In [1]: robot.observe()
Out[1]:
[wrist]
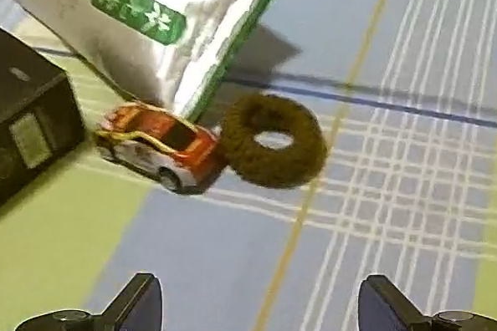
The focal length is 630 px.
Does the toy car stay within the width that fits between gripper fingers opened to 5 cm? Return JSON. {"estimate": true}
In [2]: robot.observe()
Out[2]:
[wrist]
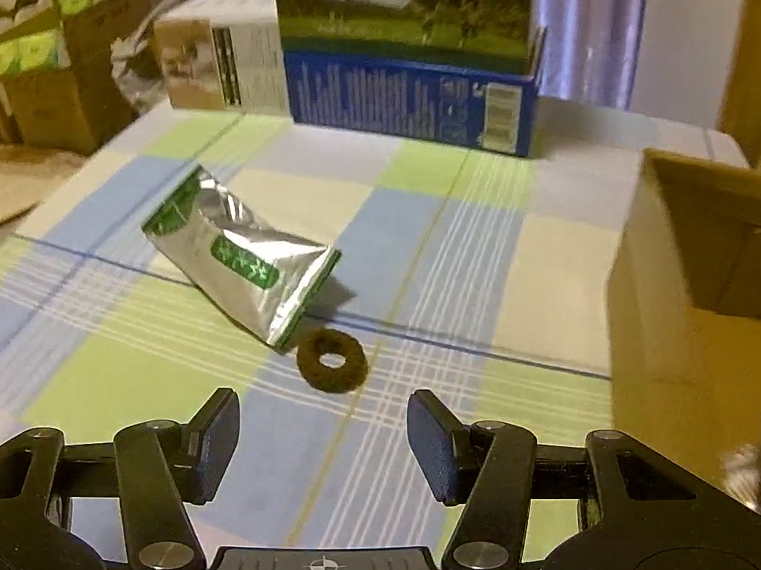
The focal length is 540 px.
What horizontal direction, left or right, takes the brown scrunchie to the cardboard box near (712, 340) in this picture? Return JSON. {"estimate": "right"}
